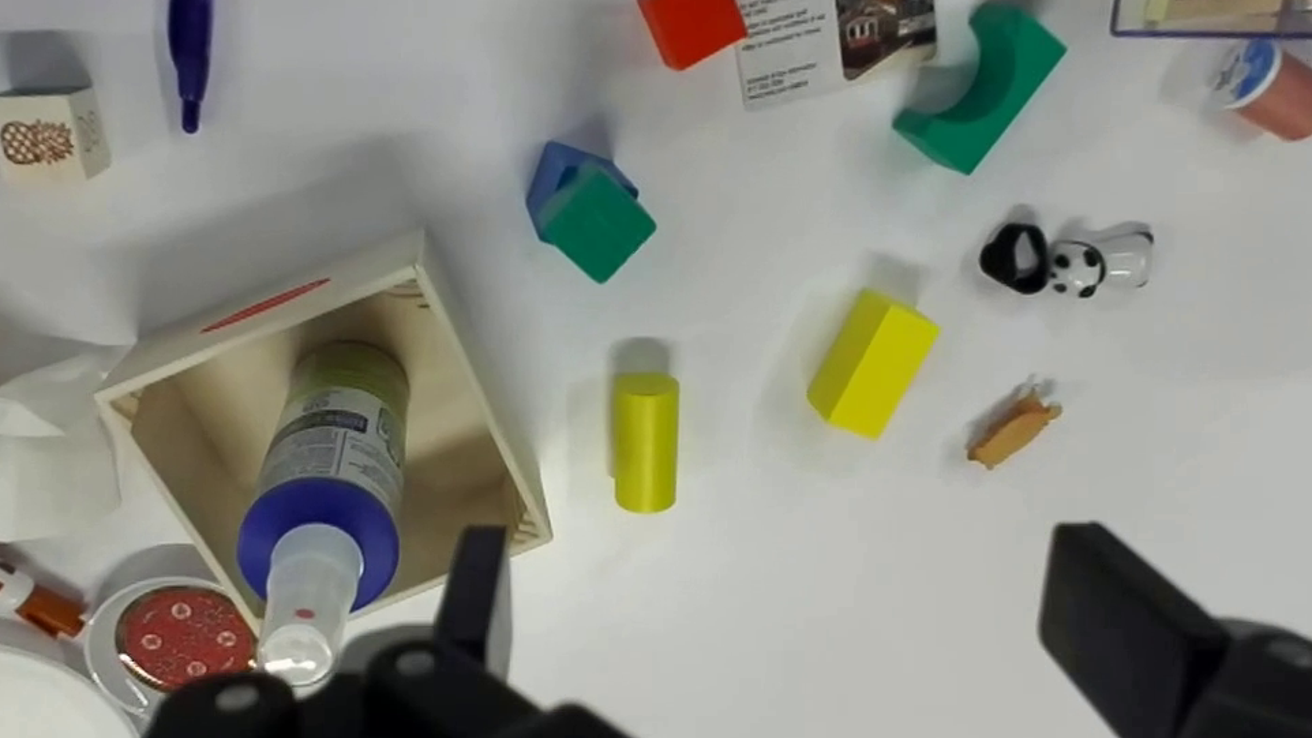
- Find the distance between the red block @ [692, 14] and the camera.
(A) 24.3 centimeters
(B) 37.3 centimeters
- (B) 37.3 centimeters
- Please compare the notched green block @ [952, 133] and the green cube @ [595, 221] and say which is nearer to the camera.
(A) the green cube
(B) the notched green block
- (A) the green cube
- The blue block @ [559, 164] — depth?
(A) 18.2 centimeters
(B) 76.2 centimeters
(C) 37.3 centimeters
- (C) 37.3 centimeters
